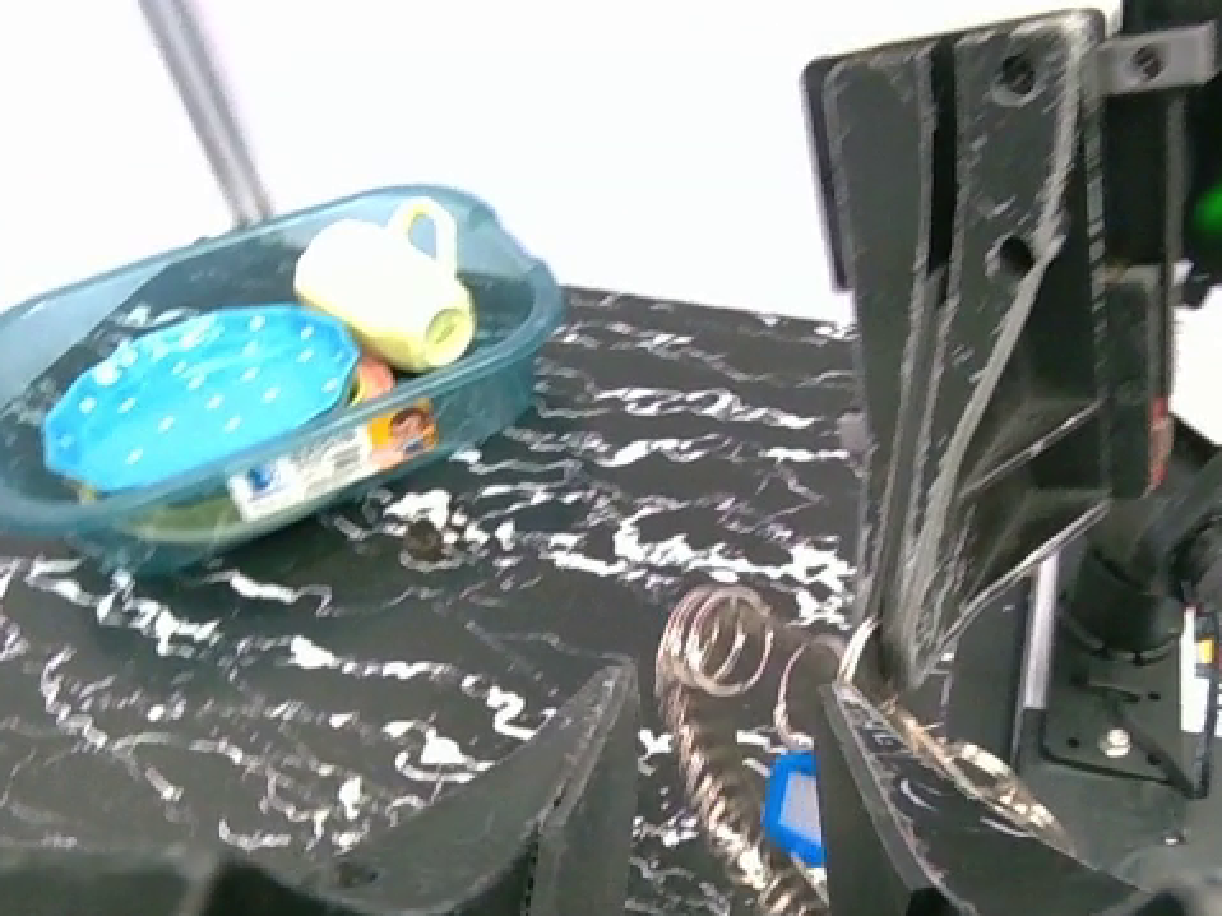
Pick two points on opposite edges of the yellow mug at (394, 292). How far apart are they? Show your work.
Actual span ≈ 9.5 cm
Edge pixels: (325, 313), (455, 275)
Span in the image = √((455 - 325)² + (313 - 275)²) = 135 px
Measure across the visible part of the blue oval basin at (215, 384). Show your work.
Actual span ≈ 19.8 cm
Edge pixels: (45, 445), (355, 342)
Span in the image = √((355 - 45)² + (445 - 342)²) = 327 px
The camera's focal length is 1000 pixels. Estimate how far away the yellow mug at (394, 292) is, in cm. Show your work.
Distance = focal length × actual span / span in the image = 1000 × 9.5 / 135 = 70.4 cm
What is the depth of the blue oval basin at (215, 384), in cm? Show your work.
Distance = focal length × actual span / span in the image = 1000 × 19.8 / 327 = 60.6 cm
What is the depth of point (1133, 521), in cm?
46.1
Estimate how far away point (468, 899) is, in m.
0.069
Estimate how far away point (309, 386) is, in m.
0.658
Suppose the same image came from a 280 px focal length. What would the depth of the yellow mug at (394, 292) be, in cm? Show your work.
Distance = focal length × actual span / span in the image = 280 × 9.5 / 135 = 19.7 cm
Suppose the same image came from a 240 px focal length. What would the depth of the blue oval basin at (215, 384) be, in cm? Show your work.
Distance = focal length × actual span / span in the image = 240 × 19.8 / 327 = 14.5 cm
